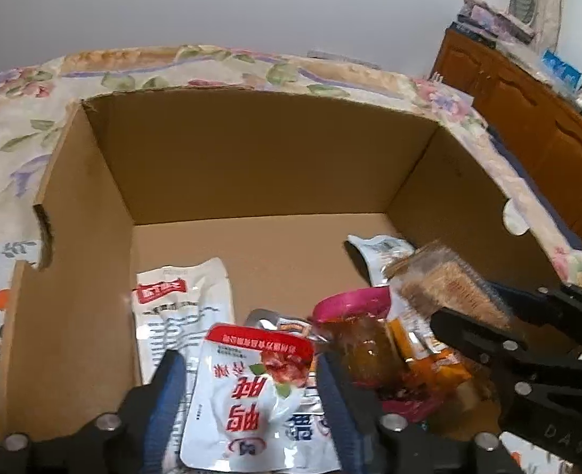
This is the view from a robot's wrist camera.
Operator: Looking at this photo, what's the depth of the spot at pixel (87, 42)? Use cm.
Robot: 108.0 cm.
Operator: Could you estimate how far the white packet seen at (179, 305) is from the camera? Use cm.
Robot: 21.9 cm.
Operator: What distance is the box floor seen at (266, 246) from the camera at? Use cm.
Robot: 28.7 cm.
